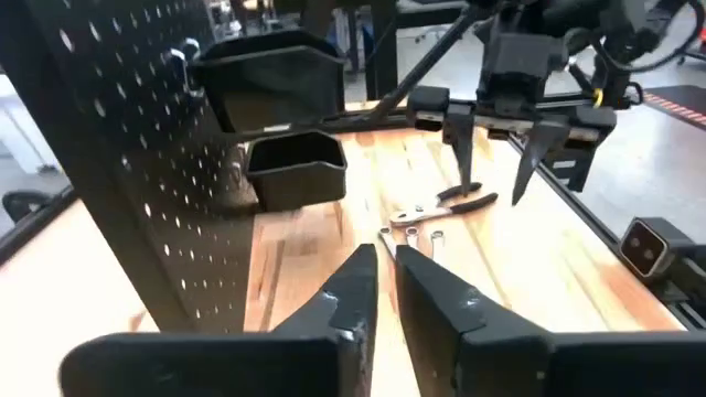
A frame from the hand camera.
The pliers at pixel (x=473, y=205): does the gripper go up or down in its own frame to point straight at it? down
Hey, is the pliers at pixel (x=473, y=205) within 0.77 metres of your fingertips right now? yes
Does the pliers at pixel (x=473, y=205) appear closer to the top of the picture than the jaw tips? yes
